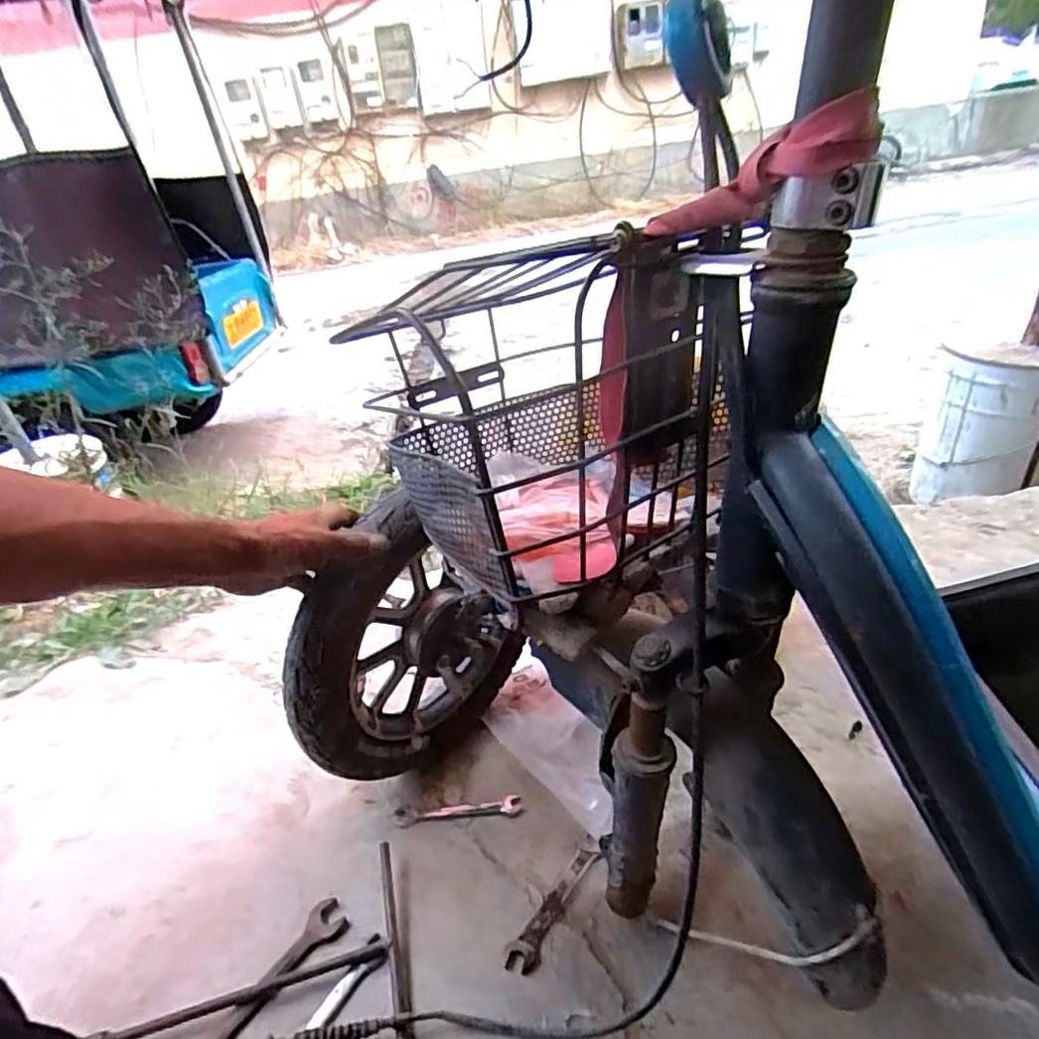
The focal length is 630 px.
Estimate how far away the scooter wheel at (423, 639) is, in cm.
68.6
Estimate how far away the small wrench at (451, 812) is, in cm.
70.3
